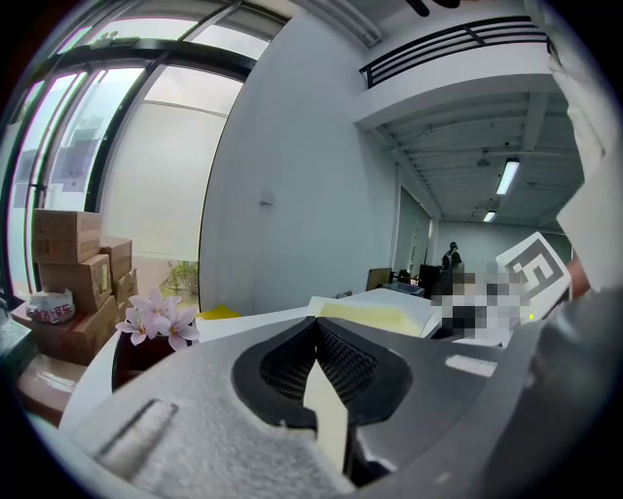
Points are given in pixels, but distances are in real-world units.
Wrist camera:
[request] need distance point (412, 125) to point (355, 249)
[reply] approx 6.0 ft
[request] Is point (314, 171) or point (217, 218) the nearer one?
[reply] That would be point (217, 218).
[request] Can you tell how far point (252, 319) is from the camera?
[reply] I'd say 1.3 ft.
